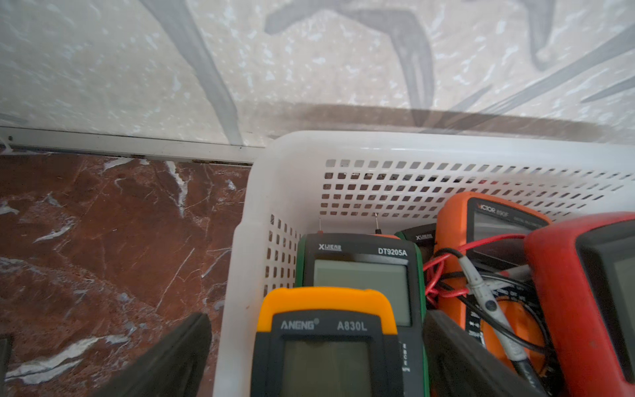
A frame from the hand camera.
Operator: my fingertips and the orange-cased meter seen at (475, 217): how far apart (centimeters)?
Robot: ~15.1cm
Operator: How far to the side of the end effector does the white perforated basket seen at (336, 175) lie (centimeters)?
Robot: Right by 1.6cm
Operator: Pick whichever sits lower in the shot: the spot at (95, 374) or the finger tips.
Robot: The spot at (95, 374)
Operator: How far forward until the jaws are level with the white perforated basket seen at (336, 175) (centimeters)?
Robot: ~9.8cm
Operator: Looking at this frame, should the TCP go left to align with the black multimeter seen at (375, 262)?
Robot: No
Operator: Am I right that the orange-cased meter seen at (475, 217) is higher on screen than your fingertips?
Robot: Yes
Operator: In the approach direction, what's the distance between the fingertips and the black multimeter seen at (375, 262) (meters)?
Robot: ~0.054m
